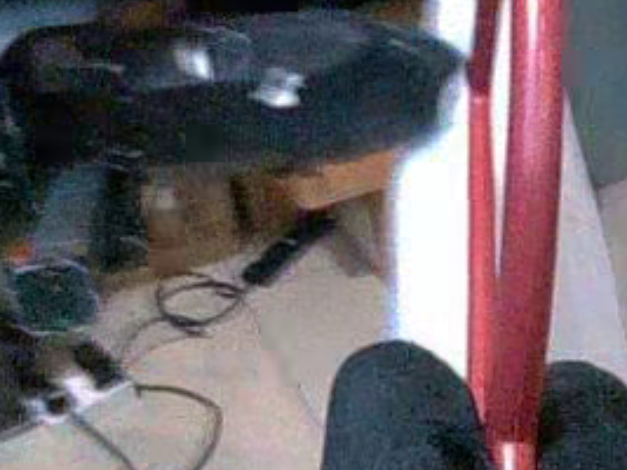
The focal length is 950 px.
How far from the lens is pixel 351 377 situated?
0.275ft

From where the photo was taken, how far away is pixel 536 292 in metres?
0.074

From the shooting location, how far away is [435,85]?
177mm

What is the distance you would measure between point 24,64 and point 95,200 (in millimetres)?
28

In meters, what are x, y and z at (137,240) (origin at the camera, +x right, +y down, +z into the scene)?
(-0.036, 0.002, 0.205)

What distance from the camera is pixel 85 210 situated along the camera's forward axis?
0.191 metres

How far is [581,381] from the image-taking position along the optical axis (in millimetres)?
84

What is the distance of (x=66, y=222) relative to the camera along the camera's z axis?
189 mm

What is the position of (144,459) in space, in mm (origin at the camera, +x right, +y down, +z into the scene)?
(-216, 290, 1234)

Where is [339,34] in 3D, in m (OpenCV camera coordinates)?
(0.005, -0.036, 0.178)

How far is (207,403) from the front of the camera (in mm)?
1312

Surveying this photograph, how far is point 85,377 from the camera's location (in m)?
1.340

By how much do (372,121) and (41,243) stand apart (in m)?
0.067

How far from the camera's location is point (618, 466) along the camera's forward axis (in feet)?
0.233
